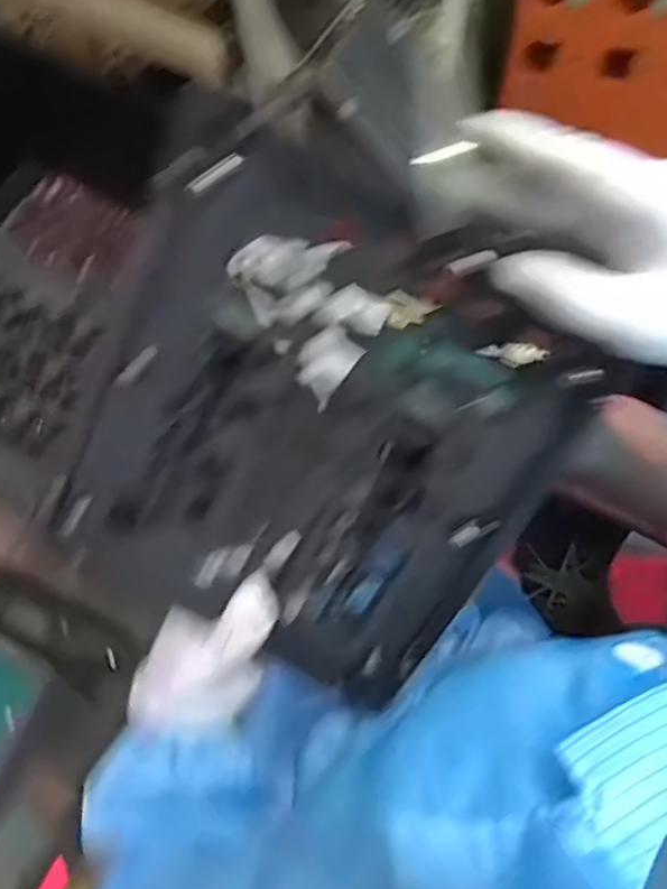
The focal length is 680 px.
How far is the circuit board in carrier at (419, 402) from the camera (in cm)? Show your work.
Endpoints: (115, 303), (530, 521)
Real span ≈ 24.0 cm
Span in the image = √((530 - 115)² + (521 - 303)²) = 469 px
Depth = focal length · real span / span in the image = 680 · 24.0 / 469 = 34.8 cm
